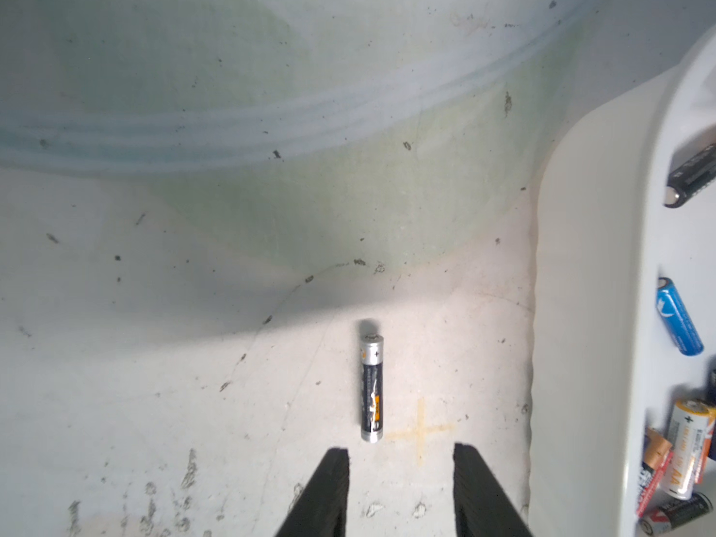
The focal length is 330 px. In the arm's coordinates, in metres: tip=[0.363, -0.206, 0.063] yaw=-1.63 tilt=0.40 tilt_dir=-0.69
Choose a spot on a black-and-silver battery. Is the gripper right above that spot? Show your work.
Black-and-silver battery: at (370, 346)
Spot straight below the gripper: (378, 376)
Offset right in the image ~ -0.003 m
Offset up in the image ~ 0.012 m
Image right, in the arm's axes = (cos(yaw), sin(yaw)) = (cos(-1.63), sin(-1.63)) = (-0.059, -0.998)
Image up, in the arm's axes = (-sin(yaw), cos(yaw)) = (0.998, -0.059)
Move = offset right * image right + offset up * image up = -0.003 * (-0.059, -0.998) + 0.012 * (0.998, -0.059) = (0.012, 0.002) m
Target = tip + move = (0.363, -0.206) + (0.012, 0.002) = (0.375, -0.204) m
Length of the move = sqrt(0.012**2 + 0.002**2) = 0.012 m
Lined up (within 0.02 m)? 0.012 < 0.02, so yes
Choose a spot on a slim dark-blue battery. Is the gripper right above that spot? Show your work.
Slim dark-blue battery: at (671, 307)
Spot straight below the gripper: (378, 376)
Offset right in the image ~ 0.145 m
Offset up in the image ~ 0.018 m
Image right, in the arm's axes = (cos(yaw), sin(yaw)) = (cos(-1.63), sin(-1.63)) = (-0.059, -0.998)
Image up, in the arm's axes = (-sin(yaw), cos(yaw)) = (0.998, -0.059)
Move = offset right * image right + offset up * image up = 0.145 * (-0.059, -0.998) + 0.018 * (0.998, -0.059) = (0.009, -0.146) m
Target = tip + move = (0.363, -0.206) + (0.009, -0.146) = (0.372, -0.352) m
Length of the move = sqrt(0.009**2 + (-0.146)**2) = 0.146 m
Lined up (within 0.02 m)? 0.146 >= 0.02, so no
